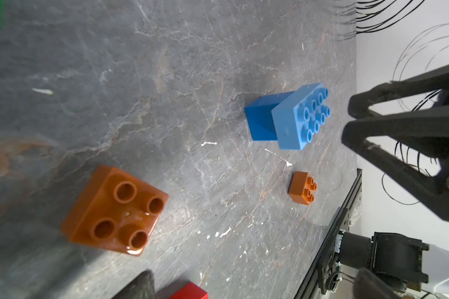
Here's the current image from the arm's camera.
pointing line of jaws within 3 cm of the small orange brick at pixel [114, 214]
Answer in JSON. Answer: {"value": false}
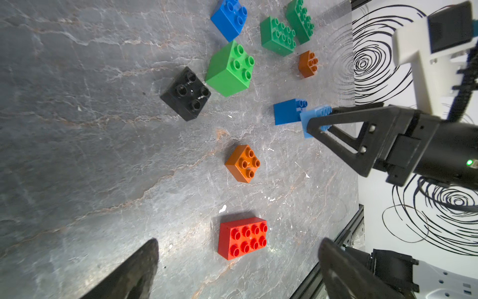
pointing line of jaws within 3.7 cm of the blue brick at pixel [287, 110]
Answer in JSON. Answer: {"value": false}
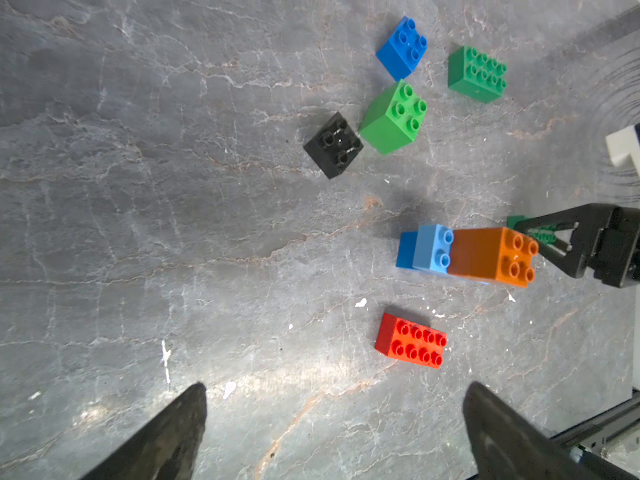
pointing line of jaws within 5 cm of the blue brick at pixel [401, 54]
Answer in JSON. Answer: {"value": false}
